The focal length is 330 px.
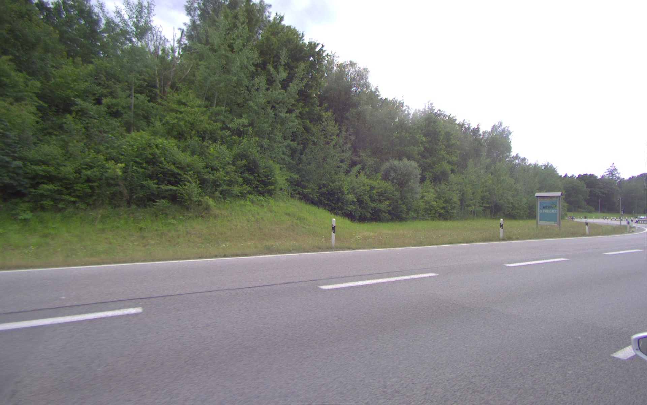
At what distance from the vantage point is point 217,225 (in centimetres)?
1392

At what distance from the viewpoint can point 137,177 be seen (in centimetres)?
1354

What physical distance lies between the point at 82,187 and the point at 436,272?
12.7 m

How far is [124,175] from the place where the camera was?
1340cm

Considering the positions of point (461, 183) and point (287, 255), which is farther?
point (461, 183)

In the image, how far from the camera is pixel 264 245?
1136 centimetres

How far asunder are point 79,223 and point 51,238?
48.8 inches

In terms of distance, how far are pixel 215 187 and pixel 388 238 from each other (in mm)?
8570

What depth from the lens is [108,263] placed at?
25.1 ft

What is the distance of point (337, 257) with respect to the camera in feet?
30.3

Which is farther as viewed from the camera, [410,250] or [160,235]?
[160,235]

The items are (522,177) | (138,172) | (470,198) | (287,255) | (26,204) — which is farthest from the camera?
(522,177)

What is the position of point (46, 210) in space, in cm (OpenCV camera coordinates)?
(-977, 17, 1161)

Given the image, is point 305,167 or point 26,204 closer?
point 26,204

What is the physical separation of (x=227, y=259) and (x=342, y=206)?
19000 millimetres

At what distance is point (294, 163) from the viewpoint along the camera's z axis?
2622 cm

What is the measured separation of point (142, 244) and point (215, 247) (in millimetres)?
2440

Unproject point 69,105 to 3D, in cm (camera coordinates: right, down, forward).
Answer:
(-1105, -409, 1428)

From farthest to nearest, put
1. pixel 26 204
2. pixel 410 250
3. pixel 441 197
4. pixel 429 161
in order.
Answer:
pixel 429 161, pixel 441 197, pixel 26 204, pixel 410 250

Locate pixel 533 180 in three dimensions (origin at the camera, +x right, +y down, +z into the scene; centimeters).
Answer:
(3880, -431, 6191)

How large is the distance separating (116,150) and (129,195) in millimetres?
2352

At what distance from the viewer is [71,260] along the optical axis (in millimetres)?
7884

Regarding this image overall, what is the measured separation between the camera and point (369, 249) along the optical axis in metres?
10.8
